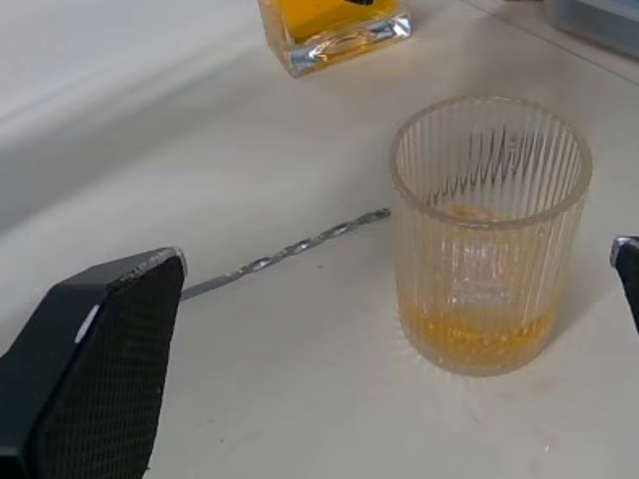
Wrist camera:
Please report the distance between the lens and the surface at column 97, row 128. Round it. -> 40 cm
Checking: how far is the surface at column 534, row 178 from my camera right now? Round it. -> 24 cm
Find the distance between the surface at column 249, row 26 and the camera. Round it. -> 46 cm
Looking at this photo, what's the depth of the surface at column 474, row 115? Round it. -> 24 cm
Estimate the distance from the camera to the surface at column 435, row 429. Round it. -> 25 cm
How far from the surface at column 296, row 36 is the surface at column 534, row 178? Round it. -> 21 cm
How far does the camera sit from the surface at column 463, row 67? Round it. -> 40 cm
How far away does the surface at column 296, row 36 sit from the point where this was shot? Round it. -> 39 cm
